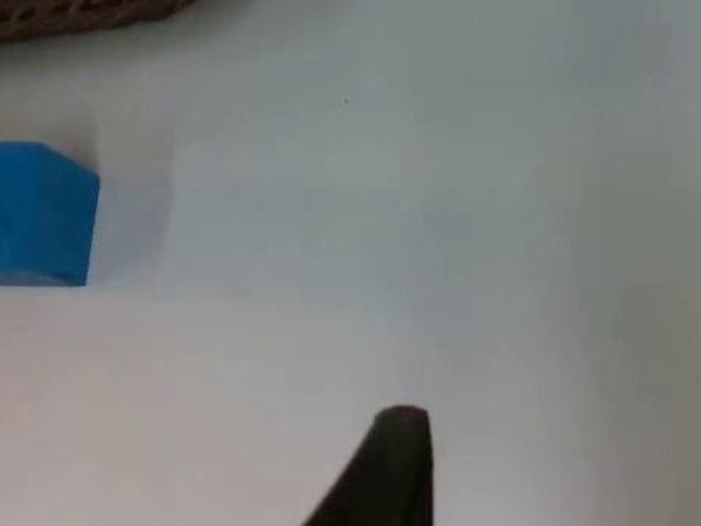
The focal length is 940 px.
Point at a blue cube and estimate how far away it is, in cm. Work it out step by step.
Position in the image: (33, 215)
Endpoints: (39, 143), (39, 285)
Size in pixels = 285 - 143 = 142 px
Physical size: about 5.8 cm
Depth = focal length * physical size / size in pixels = 940 * 5.8 / 142 = 38.4 cm
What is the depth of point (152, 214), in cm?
40.0
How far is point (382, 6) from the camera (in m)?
0.414
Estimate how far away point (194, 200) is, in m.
0.400
